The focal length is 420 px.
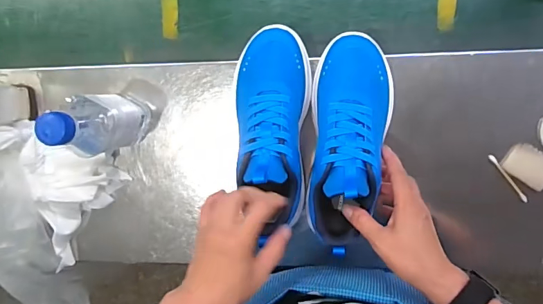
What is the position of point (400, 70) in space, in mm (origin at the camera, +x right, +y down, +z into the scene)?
(151, -96, 489)

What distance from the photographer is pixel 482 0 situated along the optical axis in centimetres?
50.4

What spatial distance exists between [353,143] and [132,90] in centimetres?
29.5

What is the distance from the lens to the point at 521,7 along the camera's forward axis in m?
0.50

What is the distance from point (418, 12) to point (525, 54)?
0.13m

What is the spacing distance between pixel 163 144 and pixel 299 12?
241 millimetres

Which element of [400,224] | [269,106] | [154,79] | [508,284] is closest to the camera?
[400,224]

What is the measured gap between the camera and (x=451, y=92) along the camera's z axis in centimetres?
48.8

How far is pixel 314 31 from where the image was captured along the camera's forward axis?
52.3cm

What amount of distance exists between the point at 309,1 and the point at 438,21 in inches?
6.30

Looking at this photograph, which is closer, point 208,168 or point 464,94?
point 464,94

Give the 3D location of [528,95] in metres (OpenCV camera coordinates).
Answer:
(0.296, -0.065, 0.481)

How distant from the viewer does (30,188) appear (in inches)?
20.89

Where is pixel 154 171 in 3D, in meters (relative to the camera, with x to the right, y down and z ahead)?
(-0.153, 0.025, 0.548)

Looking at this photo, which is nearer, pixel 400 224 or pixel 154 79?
pixel 400 224

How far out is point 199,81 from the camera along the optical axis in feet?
1.75

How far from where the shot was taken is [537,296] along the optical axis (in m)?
1.16

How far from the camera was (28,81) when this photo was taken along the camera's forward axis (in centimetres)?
55.5

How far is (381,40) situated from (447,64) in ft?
0.28

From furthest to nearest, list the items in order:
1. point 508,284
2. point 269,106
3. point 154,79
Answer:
point 508,284 > point 154,79 > point 269,106

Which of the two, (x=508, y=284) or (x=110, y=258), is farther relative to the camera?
(x=508, y=284)

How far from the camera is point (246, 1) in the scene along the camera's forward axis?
1.727 ft

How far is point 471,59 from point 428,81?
5.2 cm
